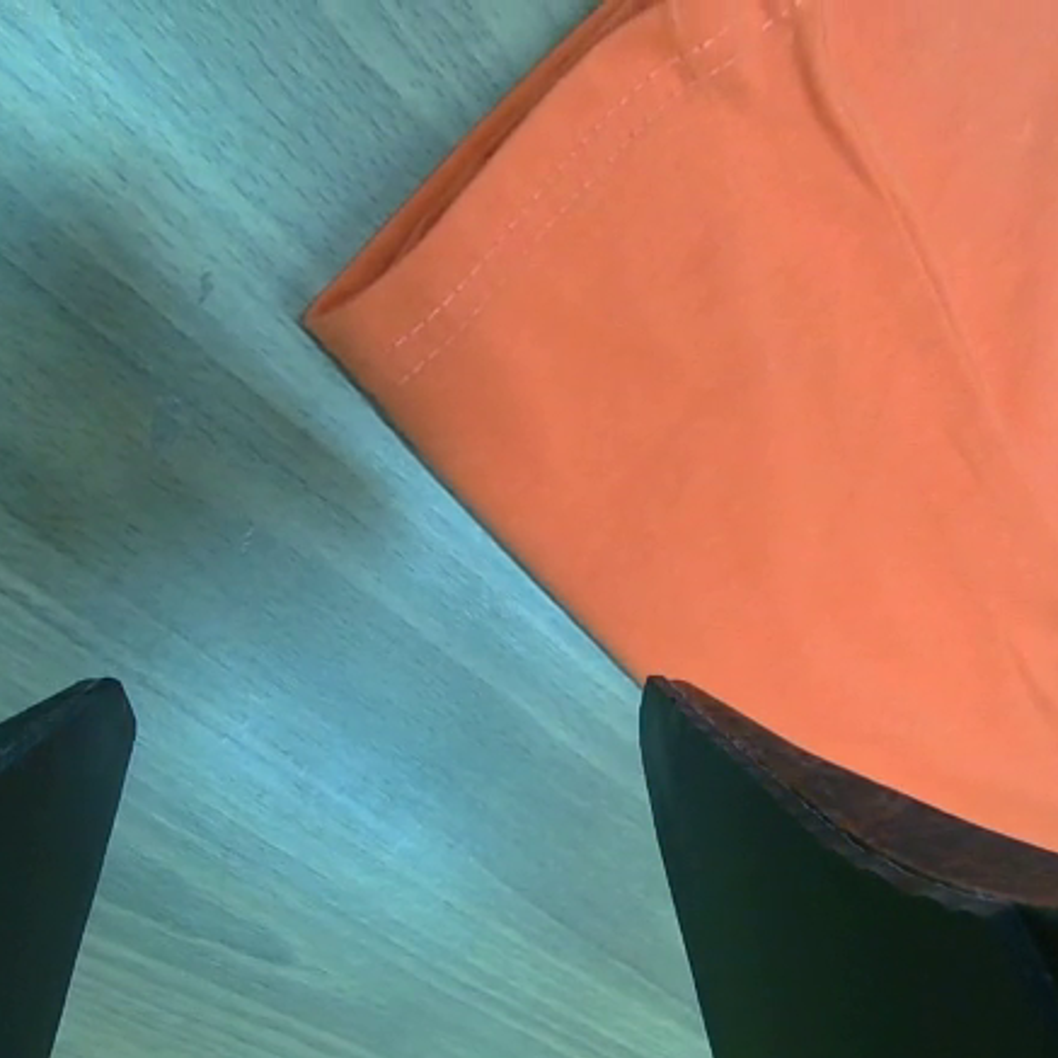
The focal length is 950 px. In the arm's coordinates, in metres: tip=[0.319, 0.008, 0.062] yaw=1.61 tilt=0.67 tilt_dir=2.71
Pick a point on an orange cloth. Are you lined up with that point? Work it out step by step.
Orange cloth: pixel (778, 320)
Where the gripper would land if lowered straight down: (309, 606)
Offset right in the picture ≈ 0.107 m
Offset up in the picture ≈ 0.055 m
Picture right, in the arm's axes = (cos(yaw), sin(yaw)) = (cos(1.61), sin(1.61)) = (-0.039, 0.999)
Picture up, in the arm's axes = (-sin(yaw), cos(yaw)) = (-0.999, -0.039)
Move = offset right × picture right + offset up × picture up = 0.107 × (-0.039, 0.999) + 0.055 × (-0.999, -0.039) = (-0.059, 0.105) m
Goal = tip + move = (0.319, 0.008) + (-0.059, 0.105) = (0.260, 0.113) m
Distance to move = √((-0.059)² + 0.105²) = 0.120 m
Lined up (within 0.02 m)? 0.120 ≥ 0.02, so no
